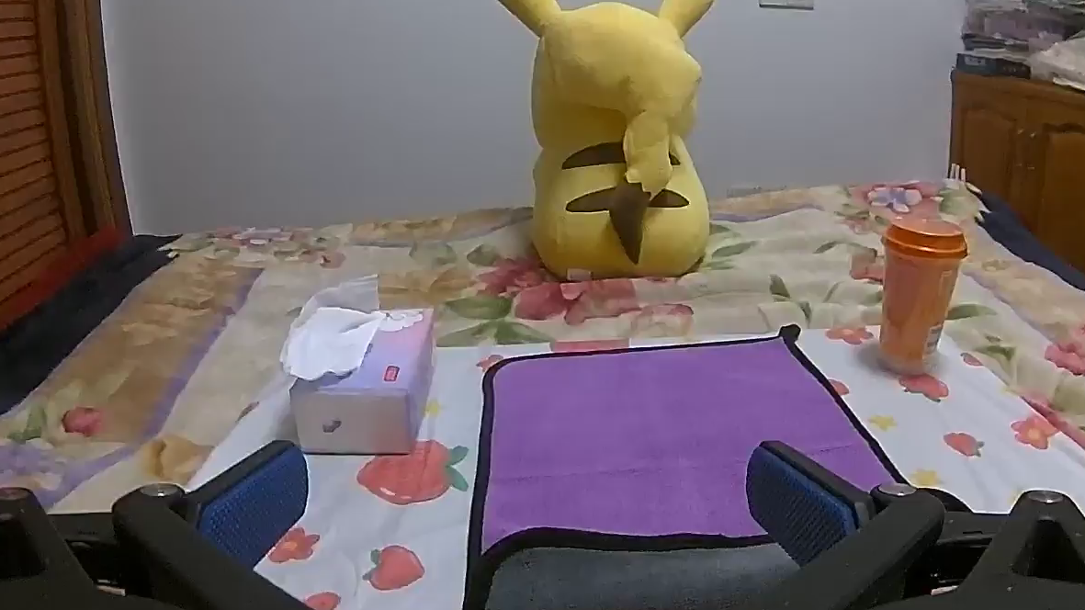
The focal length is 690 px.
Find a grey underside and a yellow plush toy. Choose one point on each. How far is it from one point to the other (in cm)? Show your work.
Grey underside: at (637, 581), depth ~ 32.6 cm
Yellow plush toy: at (618, 131), depth ~ 81.8 cm
Gap in the image plane ~ 34.6 cm
Depth gap = 81.8 - 32.6 = 49.2 cm
Straight-line distance = sqrt(gap in the image plane**2 + depth gap**2) = sqrt(34.6**2 + 49.2**2) = 60.1 cm
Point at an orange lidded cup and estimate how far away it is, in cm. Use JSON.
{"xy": [919, 297], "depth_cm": 52.8}
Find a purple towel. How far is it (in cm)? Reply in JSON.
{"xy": [637, 434], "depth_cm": 49.5}
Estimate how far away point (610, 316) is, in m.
0.759
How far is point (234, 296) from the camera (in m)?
0.812
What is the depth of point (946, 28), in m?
1.709
